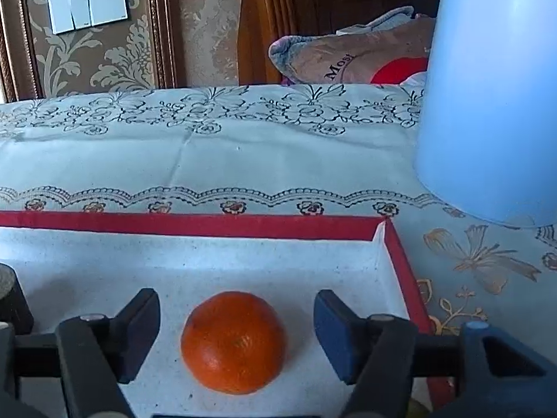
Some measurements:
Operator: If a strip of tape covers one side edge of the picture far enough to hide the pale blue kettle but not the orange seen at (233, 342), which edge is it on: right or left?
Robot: right
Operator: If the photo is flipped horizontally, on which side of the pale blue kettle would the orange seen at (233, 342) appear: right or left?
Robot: right
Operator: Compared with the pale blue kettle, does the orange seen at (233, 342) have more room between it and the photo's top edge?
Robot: yes
